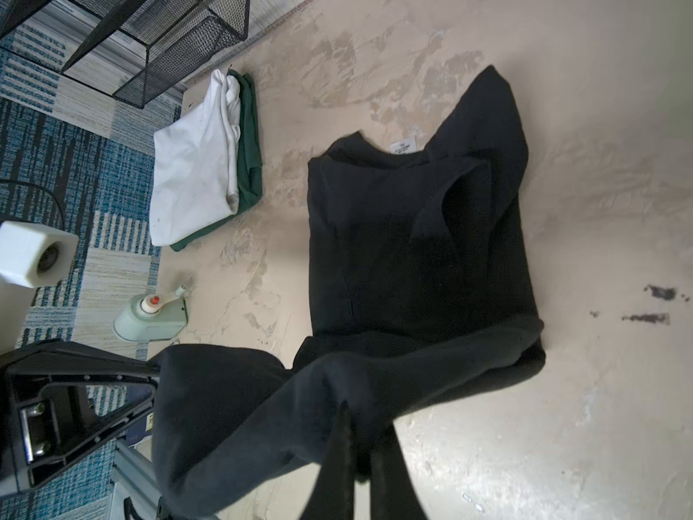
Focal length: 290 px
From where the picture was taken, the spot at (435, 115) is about 11.7 inches away.
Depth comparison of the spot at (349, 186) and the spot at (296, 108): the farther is the spot at (296, 108).
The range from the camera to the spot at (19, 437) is 6.6 inches.
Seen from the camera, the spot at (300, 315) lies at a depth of 14.7 inches.
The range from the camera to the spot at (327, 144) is 15.1 inches.
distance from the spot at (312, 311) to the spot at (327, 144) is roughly 8.0 inches
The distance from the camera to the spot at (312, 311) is 13.9 inches.
